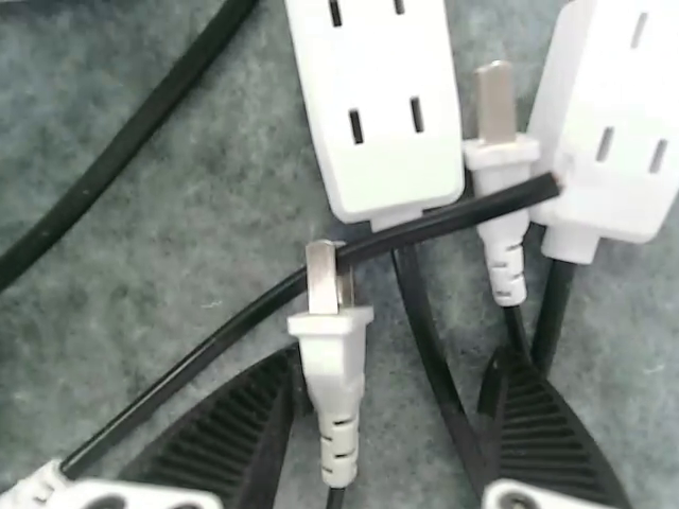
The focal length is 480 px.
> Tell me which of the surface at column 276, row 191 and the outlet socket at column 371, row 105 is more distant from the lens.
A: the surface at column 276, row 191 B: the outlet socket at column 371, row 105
A
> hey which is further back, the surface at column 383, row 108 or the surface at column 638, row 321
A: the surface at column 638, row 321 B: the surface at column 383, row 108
A
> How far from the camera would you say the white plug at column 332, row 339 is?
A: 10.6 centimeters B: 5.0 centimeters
A
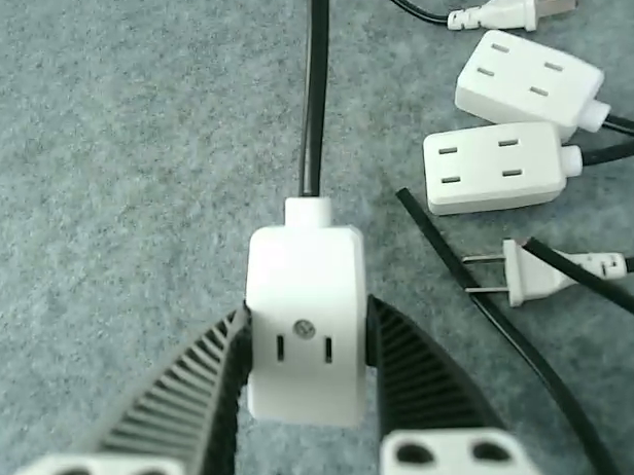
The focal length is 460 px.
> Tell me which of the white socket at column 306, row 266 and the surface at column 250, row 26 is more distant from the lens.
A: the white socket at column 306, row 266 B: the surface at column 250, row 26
B
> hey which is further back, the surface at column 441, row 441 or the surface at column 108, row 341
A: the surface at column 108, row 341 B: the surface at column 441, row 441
A
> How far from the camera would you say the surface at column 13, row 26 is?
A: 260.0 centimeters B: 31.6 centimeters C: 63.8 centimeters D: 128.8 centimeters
B
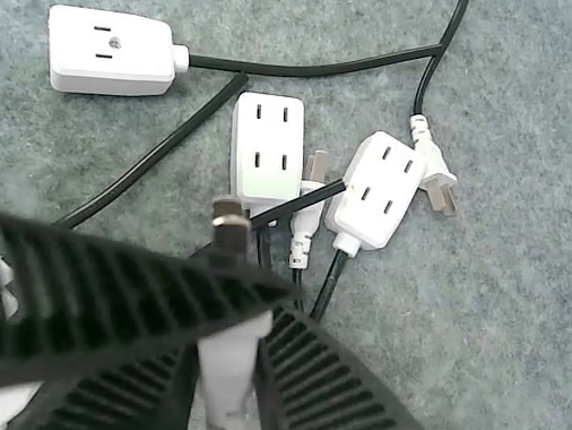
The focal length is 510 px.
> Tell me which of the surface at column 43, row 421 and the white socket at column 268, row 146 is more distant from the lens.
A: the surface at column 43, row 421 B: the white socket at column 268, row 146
B
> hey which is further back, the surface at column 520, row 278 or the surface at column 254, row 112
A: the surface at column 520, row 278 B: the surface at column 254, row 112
A
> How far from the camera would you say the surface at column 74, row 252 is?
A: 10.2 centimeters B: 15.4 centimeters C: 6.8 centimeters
C
